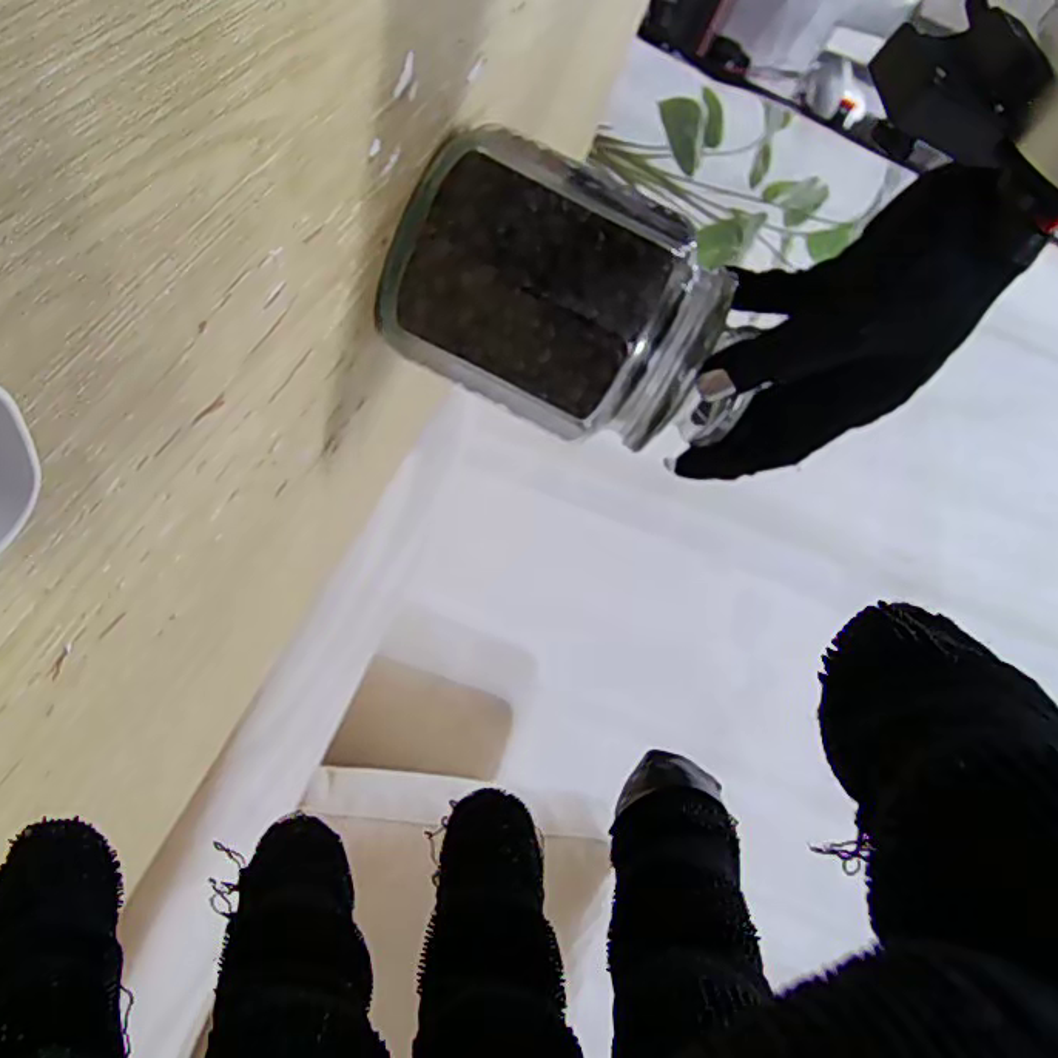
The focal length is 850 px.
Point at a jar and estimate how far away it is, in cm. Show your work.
Location: (549, 303)
Endpoints: (510, 409), (628, 185)
Apparent size = √((628 - 510)² + (409 - 185)²) = 253 px
Real size ≈ 11.0 cm
Depth = focal length · real size / apparent size = 850 · 11.0 / 253 = 37.0 cm
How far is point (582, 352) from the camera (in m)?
0.374
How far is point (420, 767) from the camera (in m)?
0.600
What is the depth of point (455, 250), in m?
0.367
